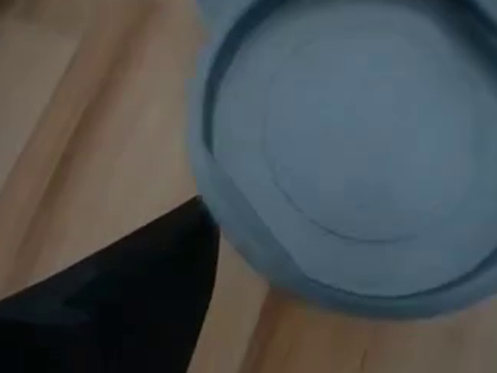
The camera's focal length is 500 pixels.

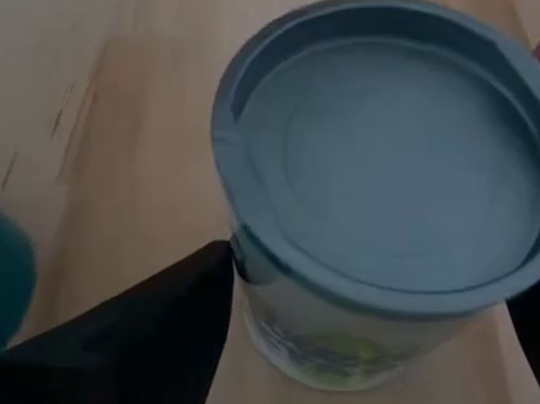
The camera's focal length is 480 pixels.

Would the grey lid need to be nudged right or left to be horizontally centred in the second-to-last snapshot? left
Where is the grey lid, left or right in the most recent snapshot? right
